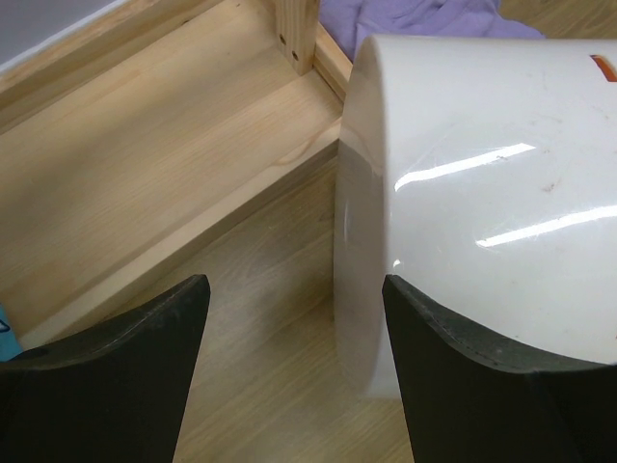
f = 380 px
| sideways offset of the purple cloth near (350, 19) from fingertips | 4.9 centimeters right |
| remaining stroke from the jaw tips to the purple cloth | 35.6 centimeters |
